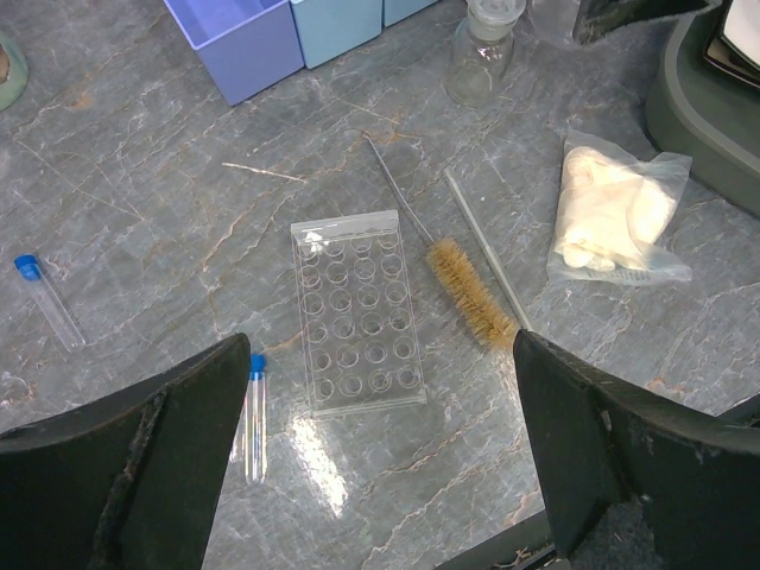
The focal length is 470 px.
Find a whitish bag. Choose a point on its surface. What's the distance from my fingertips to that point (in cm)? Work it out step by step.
Where the fingertips would meet: at (381, 345), depth ≈ 14.9 cm
Whitish bag: at (619, 201), depth ≈ 33.9 cm
Ahead = object depth − fingertip depth = 33.9 − 14.9 = 19.0 cm
Right of the fingertips ≈ 17.2 cm
Down from the fingertips ≈ -8.1 cm
Straight-line distance = √(ahead² + right² + down²) = √(19.0² + 17.2² + (-8.1)²) = 26.9 cm
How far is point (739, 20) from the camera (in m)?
0.353
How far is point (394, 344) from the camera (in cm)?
33.5
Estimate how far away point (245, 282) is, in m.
0.347
